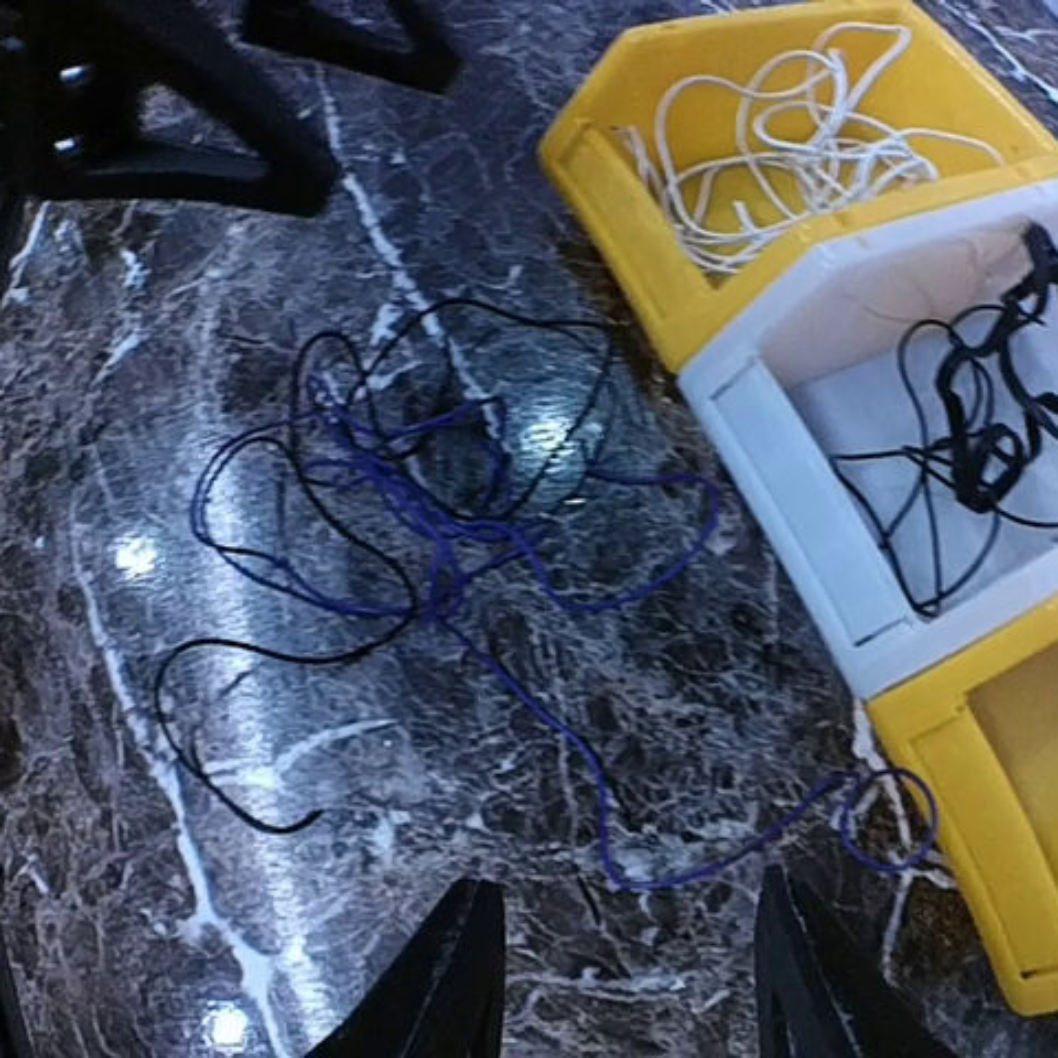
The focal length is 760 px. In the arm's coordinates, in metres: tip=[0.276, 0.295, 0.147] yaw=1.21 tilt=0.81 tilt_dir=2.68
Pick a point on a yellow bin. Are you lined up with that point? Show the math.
Yellow bin: pixel (940, 87)
Where the gripper would land if lowered straight down: (589, 850)
Gap right in the image ≈ 0.142 m
Gap up in the image ≈ 0.286 m
Image right, in the arm's axes = (cos(yaw), sin(yaw)) = (cos(1.21), sin(1.21)) = (0.353, 0.936)
Image up, in the arm's axes = (-sin(yaw), cos(yaw)) = (-0.936, 0.353)
Move = gap right × image right + gap up × image up = 0.142 × (0.353, 0.936) + 0.286 × (-0.936, 0.353) = (-0.218, 0.234) m
Target = tip + move = (0.276, 0.295) + (-0.218, 0.234) = (0.058, 0.529) m
Length of the move = √((-0.218)² + 0.234²) = 0.320 m
Lined up (within 0.02 m)? 0.320 ≥ 0.02, so no
